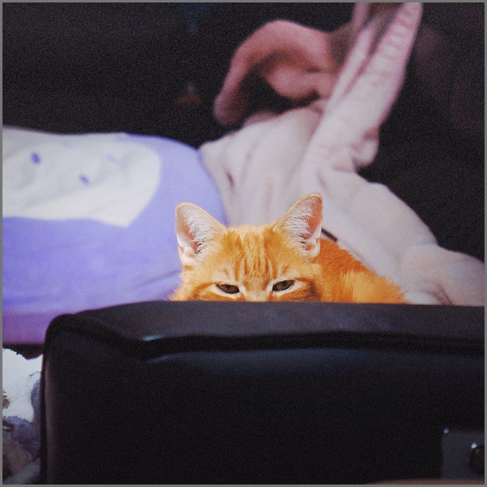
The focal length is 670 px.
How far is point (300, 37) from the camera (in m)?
0.65
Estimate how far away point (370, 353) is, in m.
0.39
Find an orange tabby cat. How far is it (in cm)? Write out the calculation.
Location: (271, 261)
Opposite edges: (179, 248), (400, 289)
Apparent size = √((400 - 179)² + (289 - 248)²) = 225 px
True size ≈ 19.0 cm
Distance from the camera = focal length · true size / apparent size = 670 · 19.0 / 225 = 56.6 cm
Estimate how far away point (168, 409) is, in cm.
37.4
